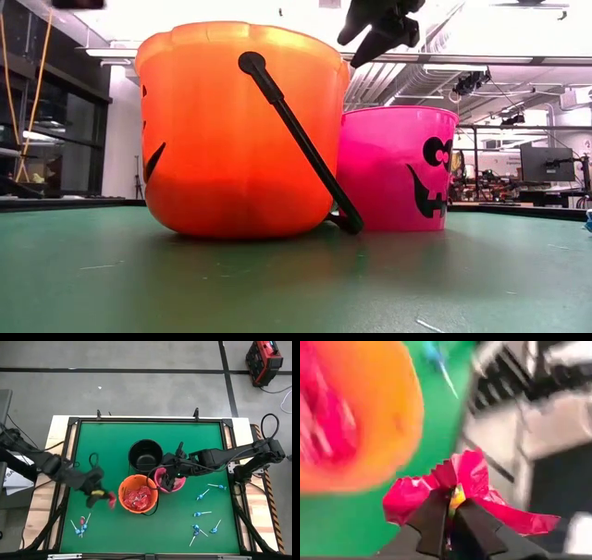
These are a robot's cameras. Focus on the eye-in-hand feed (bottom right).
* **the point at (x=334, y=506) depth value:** 1.0 ft
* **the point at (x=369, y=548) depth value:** 1.1 ft
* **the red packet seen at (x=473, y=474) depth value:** 0.4 ft
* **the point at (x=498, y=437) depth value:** 7.5 ft
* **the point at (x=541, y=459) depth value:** 8.4 ft
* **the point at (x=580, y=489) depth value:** 6.9 ft
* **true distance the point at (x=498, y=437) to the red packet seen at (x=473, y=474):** 7.3 ft
